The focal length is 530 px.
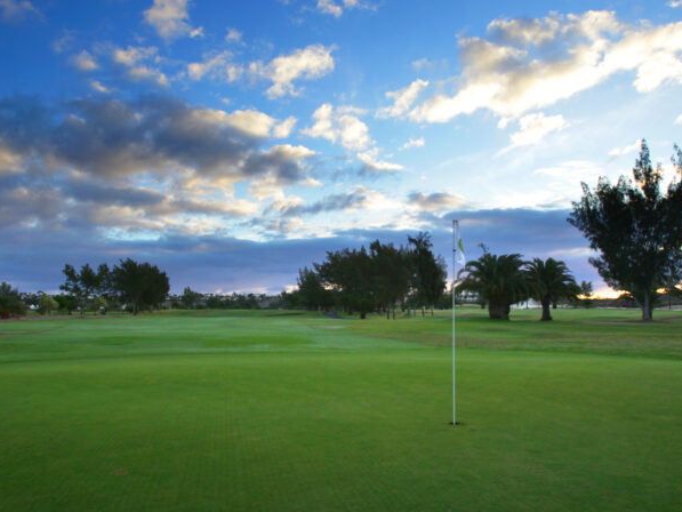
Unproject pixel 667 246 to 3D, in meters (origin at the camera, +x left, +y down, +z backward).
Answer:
(-35.51, -1.03, -57.34)

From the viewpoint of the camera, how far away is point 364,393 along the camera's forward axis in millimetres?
10774

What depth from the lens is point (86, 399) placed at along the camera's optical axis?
1044 cm

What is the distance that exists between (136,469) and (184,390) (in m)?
5.86

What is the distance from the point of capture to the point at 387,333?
128ft

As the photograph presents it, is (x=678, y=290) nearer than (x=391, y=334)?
No

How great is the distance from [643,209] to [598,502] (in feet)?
204

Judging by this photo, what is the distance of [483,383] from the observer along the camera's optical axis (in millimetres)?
12119

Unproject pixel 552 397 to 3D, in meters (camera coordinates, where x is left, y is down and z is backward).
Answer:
(-4.05, 2.70, -10.17)

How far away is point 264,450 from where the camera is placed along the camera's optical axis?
6.51 metres

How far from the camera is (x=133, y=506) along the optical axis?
4721 millimetres

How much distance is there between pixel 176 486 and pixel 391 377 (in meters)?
8.62

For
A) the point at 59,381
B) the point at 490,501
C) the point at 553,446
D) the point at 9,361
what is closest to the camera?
the point at 490,501

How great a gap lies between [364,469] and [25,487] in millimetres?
3396

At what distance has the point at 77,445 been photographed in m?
6.87

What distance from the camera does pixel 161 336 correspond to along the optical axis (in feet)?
118

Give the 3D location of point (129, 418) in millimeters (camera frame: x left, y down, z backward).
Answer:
(3358, 2590, -8477)

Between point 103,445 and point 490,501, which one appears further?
point 103,445

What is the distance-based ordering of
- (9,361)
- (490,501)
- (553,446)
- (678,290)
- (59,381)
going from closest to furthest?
(490,501)
(553,446)
(59,381)
(9,361)
(678,290)

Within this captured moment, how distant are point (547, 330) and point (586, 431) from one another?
3332 cm

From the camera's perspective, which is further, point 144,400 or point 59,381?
point 59,381

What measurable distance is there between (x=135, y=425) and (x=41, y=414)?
2.20 metres

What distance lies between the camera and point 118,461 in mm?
6113
